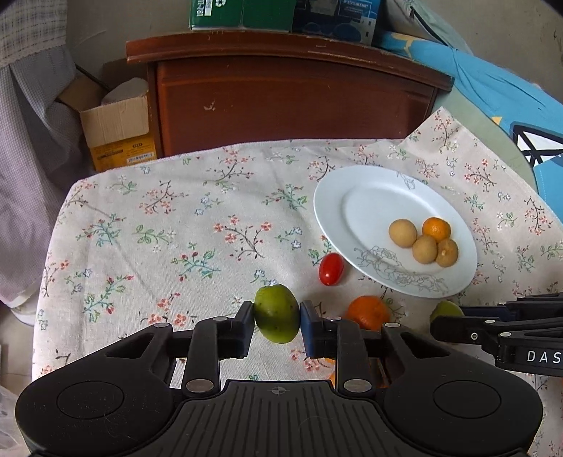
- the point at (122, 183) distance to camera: 28.5 cm
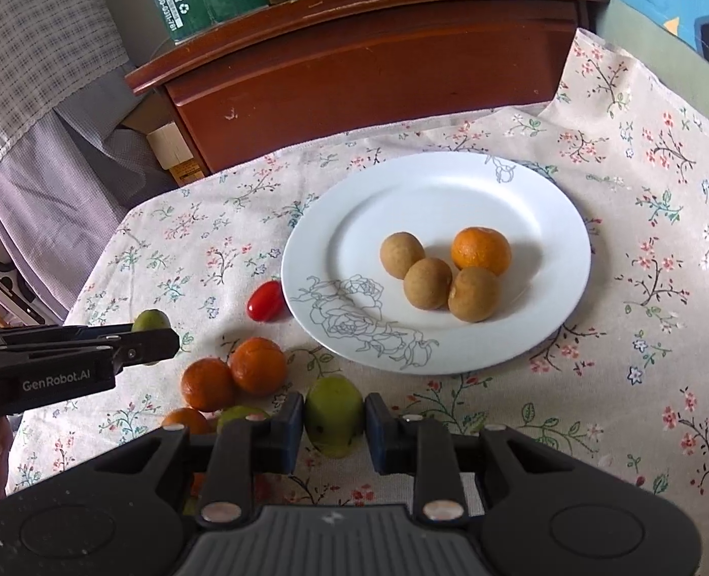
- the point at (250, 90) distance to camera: 34.2 cm
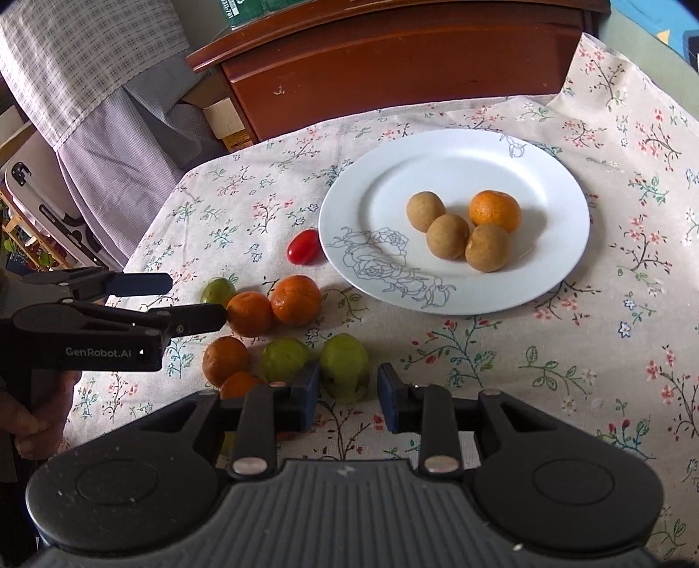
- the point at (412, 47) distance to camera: 27.2 cm
